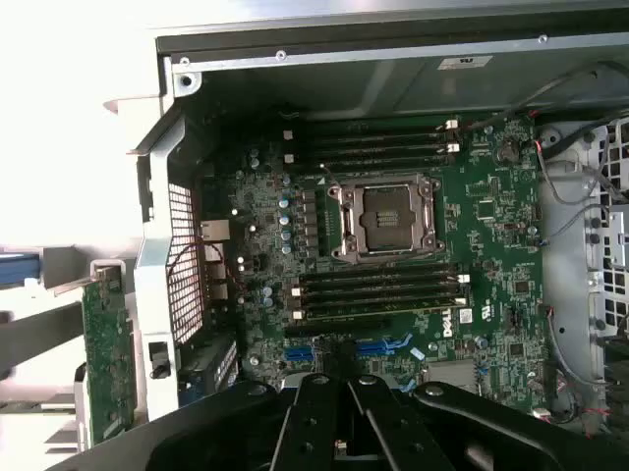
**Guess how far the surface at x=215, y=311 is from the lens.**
33.5cm

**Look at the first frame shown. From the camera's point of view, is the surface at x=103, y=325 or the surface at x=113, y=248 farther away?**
The surface at x=113, y=248

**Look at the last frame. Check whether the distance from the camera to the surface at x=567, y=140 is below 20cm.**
Nope

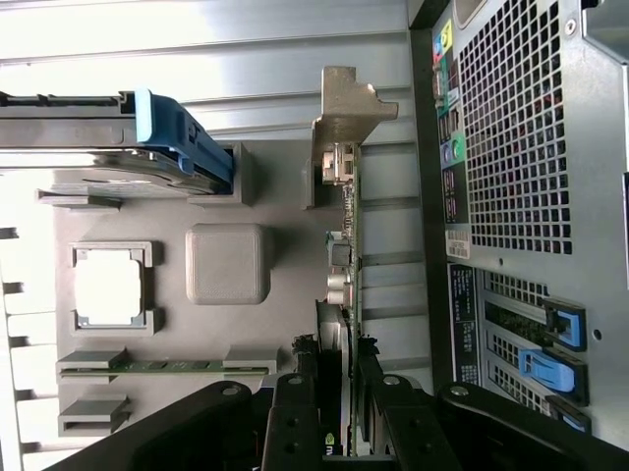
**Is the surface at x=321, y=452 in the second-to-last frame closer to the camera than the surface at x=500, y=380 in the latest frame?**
Yep

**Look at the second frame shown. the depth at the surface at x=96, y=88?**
27.8cm

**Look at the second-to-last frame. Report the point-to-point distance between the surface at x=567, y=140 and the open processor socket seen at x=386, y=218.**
19.4cm

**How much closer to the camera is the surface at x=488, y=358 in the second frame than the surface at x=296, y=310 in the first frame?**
7.9cm

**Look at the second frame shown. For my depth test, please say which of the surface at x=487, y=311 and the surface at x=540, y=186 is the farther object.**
The surface at x=487, y=311

